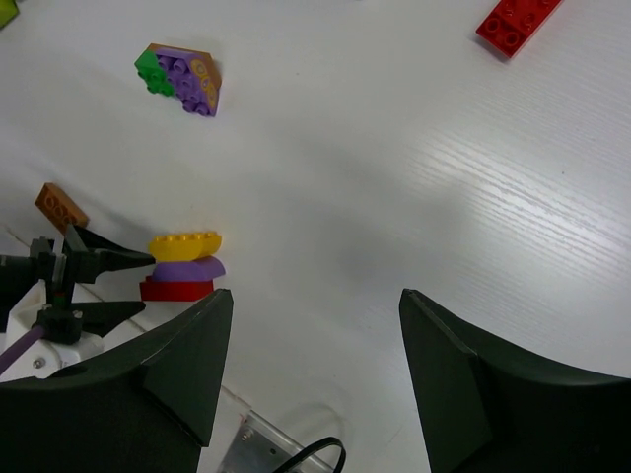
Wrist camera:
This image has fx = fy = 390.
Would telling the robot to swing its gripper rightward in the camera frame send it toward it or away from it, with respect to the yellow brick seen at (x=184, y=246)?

away from it

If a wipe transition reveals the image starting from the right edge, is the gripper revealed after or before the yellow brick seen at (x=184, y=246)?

before

